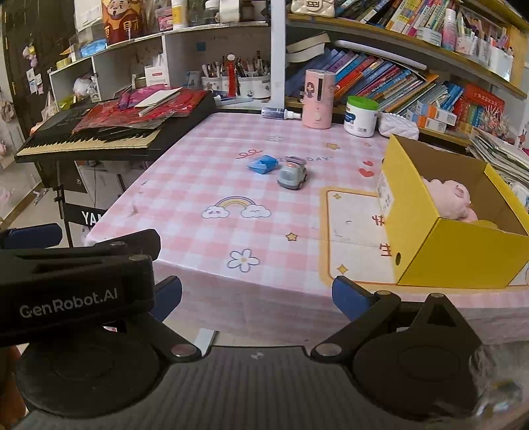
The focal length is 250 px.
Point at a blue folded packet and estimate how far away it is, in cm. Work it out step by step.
Pixel: (262, 163)
Edges: (252, 171), (276, 158)
Apparent size = √((276 - 252)² + (171 - 158)²) = 27 px
Physical size ≈ 5.2 cm
Depth = focal length · physical size / apparent size = 250 · 5.2 / 27 = 48.1 cm
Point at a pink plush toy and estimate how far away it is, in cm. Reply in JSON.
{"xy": [451, 198], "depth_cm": 29.1}
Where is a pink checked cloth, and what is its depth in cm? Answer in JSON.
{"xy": [198, 185], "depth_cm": 45.2}
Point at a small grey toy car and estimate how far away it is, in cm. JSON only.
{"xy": [292, 176], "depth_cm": 41.7}
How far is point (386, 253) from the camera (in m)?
0.322
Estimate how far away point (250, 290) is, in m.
0.302
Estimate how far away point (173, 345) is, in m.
0.057
